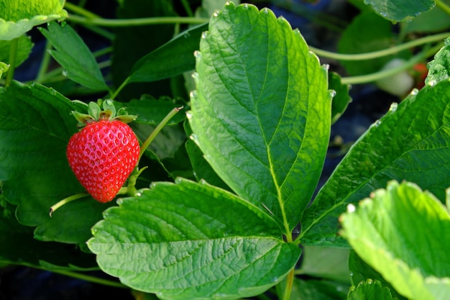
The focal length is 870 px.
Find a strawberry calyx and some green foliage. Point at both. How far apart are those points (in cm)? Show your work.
Strawberry calyx: pixel (103, 114), depth ≈ 35.6 cm
Green foliage: pixel (261, 109), depth ≈ 34.5 cm
Gap across the image ≈ 6.5 cm
Depth gap = 35.6 - 34.5 = 1.1 cm
Distance = √(gap across the image² + depth gap²) = √(6.5² + 1.1²) = 6.6 cm
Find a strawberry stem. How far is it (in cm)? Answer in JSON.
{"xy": [158, 129], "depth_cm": 34.2}
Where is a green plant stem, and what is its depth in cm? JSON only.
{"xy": [136, 21], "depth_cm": 49.3}
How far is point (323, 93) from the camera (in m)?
0.334
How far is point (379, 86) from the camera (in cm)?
64.4
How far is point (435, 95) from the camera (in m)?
0.324
